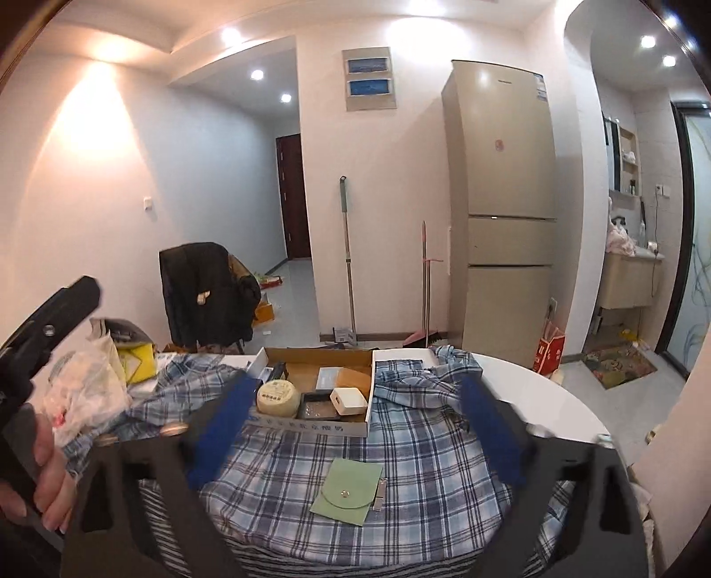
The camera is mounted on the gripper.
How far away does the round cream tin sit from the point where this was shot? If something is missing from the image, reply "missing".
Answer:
0.404 m
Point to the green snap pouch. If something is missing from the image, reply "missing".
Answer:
x=347, y=491
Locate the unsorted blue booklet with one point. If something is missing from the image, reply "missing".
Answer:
missing
